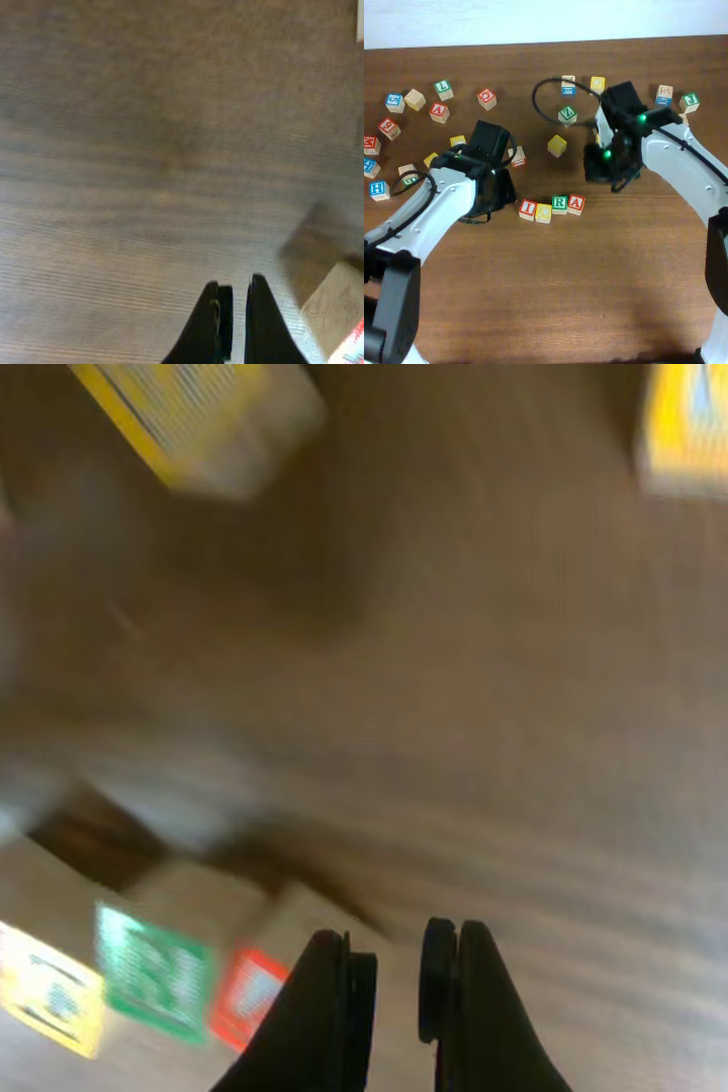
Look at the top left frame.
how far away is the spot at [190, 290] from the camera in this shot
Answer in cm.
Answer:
13.9 centimeters
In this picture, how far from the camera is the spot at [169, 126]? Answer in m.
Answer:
0.122 meters
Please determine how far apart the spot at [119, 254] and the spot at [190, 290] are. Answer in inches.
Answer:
1.3 inches
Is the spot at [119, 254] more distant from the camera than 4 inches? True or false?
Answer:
true
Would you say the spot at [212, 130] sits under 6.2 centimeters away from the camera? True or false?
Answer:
false
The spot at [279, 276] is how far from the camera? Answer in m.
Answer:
0.137 meters
